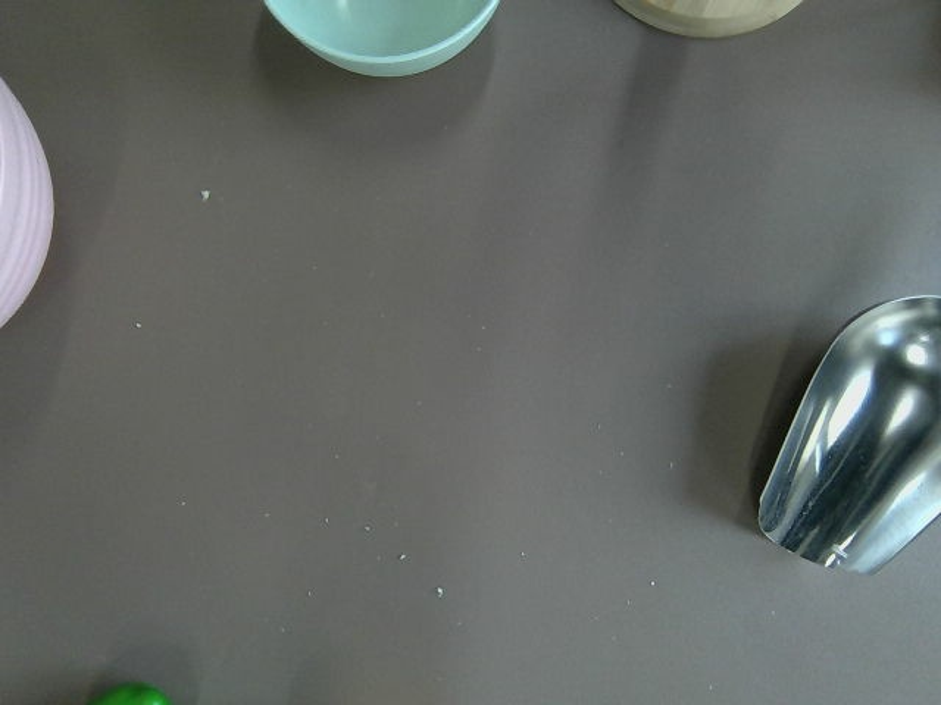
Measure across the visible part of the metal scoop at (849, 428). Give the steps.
True span: about 12.6 cm
Opposite edges: (849, 322), (849, 570)
Apparent span = 570 - 322 = 248 px
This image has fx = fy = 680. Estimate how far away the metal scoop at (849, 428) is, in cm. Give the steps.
Distance from the camera = focal length * true span / apparent span = 680 * 12.6 / 248 = 34.5 cm
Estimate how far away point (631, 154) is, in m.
0.378
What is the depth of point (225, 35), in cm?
38.9
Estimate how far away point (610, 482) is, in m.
0.366
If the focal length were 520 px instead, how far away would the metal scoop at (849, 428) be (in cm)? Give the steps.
Distance from the camera = focal length * true span / apparent span = 520 * 12.6 / 248 = 26.4 cm
